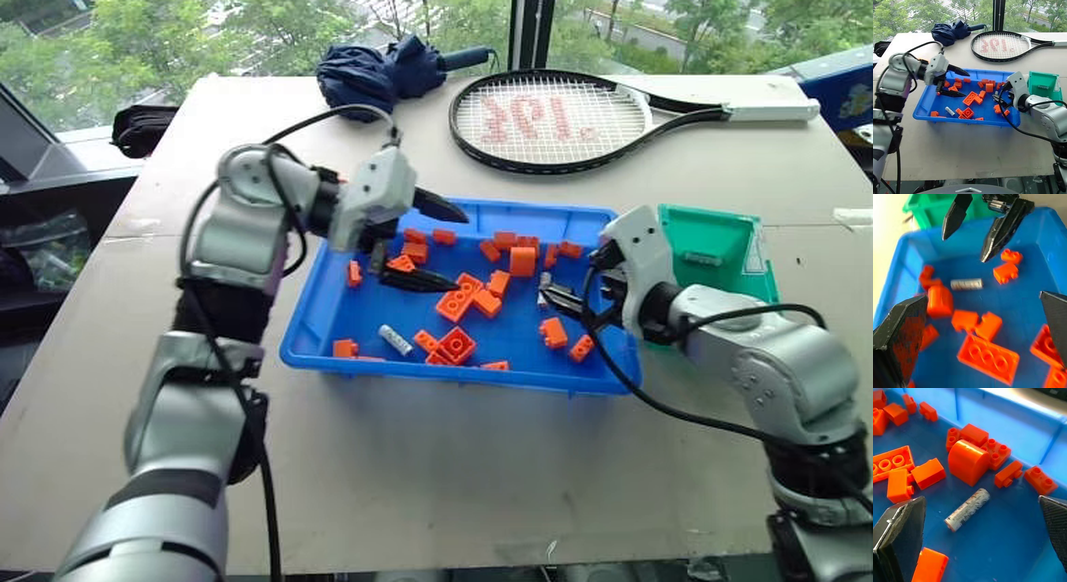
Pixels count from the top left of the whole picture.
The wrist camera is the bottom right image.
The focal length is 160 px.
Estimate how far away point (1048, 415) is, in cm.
13.0
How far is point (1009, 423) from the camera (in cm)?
15.8
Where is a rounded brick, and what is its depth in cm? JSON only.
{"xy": [967, 462], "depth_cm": 14.8}
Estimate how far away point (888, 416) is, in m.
0.217
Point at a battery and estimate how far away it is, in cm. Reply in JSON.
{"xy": [966, 509], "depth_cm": 14.4}
